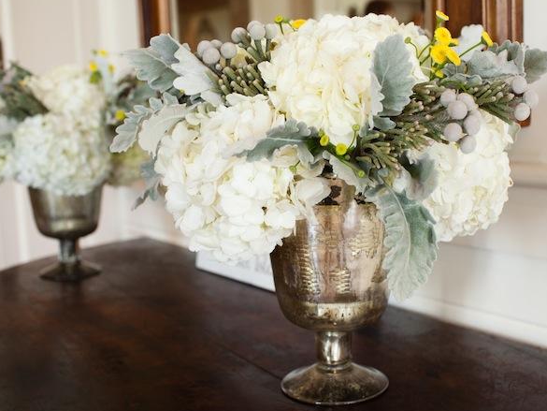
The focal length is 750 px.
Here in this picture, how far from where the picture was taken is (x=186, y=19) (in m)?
1.96

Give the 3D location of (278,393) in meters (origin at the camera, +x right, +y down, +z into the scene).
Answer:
(0.01, 0.26, 1.05)

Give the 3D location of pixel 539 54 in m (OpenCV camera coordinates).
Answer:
(0.33, -0.19, 0.93)

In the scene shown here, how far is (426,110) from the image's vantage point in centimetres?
83

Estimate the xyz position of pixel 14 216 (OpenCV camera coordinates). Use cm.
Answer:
(-112, 5, 324)

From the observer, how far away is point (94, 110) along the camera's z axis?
5.51 ft

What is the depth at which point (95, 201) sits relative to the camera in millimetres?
1855

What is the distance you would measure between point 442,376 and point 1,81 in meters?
1.19

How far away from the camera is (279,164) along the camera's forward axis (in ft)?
2.73

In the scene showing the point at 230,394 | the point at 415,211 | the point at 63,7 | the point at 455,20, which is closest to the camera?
the point at 415,211

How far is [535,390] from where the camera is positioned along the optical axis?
1015 mm

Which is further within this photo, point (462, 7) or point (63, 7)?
point (63, 7)

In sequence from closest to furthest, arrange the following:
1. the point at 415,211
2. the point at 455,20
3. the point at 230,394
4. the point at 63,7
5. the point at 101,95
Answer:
the point at 415,211
the point at 230,394
the point at 455,20
the point at 101,95
the point at 63,7

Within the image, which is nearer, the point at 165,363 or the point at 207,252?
the point at 207,252

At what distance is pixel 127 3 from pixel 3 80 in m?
0.64

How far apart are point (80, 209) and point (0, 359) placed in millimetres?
619

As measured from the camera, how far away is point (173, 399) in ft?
3.44

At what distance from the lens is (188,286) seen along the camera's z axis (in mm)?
1674

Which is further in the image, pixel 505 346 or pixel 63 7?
pixel 63 7

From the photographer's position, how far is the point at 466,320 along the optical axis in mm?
1328

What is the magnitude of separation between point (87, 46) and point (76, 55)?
0.35 feet

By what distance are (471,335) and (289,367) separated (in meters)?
0.33

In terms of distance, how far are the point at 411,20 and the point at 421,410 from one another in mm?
706
